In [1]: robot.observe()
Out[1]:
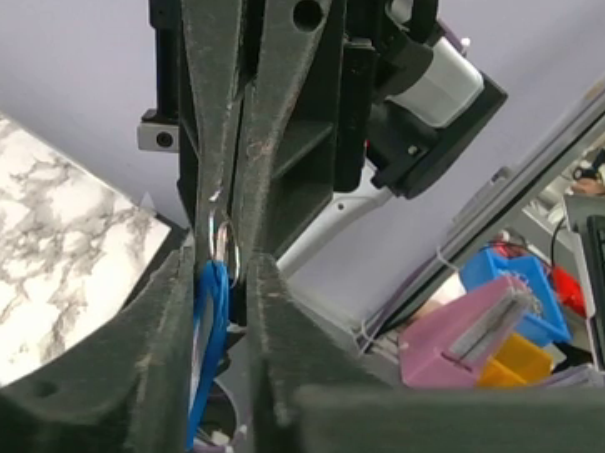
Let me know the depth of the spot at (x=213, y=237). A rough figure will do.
~151 mm

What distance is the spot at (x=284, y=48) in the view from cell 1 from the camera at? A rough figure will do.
~170 mm

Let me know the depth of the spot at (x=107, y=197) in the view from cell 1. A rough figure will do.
~855 mm

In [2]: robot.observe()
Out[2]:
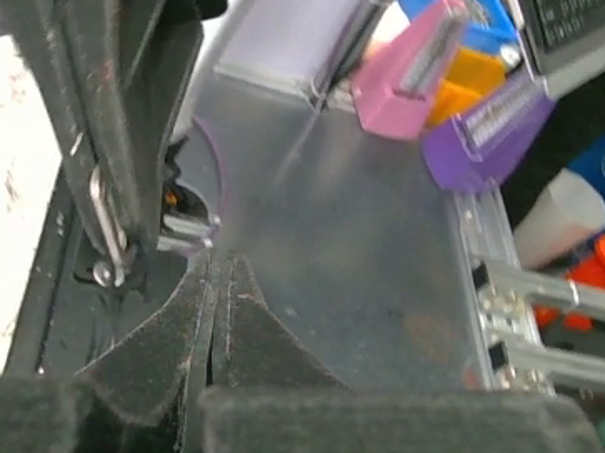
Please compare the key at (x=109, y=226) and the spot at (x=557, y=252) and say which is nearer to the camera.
the key at (x=109, y=226)

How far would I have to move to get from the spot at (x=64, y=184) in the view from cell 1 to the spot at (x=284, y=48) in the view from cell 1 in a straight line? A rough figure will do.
~717 mm

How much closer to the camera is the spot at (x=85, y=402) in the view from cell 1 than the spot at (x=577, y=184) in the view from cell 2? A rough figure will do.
2017 mm

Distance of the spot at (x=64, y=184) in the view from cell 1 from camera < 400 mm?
no

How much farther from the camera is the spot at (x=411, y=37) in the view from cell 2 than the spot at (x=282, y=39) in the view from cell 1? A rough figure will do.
715 mm

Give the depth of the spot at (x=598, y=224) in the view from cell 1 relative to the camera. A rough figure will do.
~663 mm

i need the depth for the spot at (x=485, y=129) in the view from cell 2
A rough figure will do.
~901 mm

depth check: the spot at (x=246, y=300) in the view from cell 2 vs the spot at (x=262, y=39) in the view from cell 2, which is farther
the spot at (x=262, y=39) in the view from cell 2

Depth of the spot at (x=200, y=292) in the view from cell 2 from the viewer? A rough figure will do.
~120 mm

